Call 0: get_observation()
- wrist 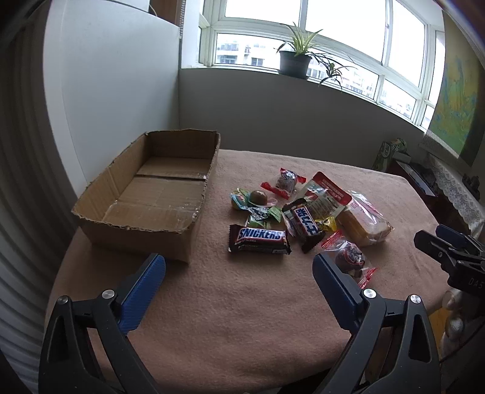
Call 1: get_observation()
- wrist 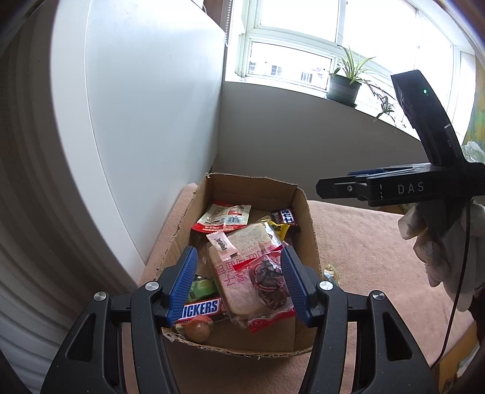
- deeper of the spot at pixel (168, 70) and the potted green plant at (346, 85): the potted green plant at (346, 85)
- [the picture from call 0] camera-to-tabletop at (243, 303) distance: 7.0in
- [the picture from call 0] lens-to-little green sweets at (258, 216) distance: 10.8in
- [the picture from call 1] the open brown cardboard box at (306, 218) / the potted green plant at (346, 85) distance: 24.9in
